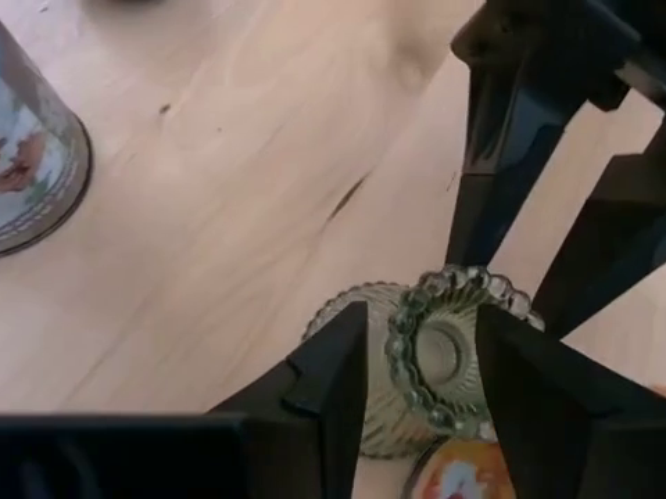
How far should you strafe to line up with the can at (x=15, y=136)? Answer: That's 11.7 cm left.
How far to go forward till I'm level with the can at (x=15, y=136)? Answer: 3.6 cm from the fingertips.
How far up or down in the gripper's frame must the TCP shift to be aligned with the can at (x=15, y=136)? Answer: Go 4.1 cm up.
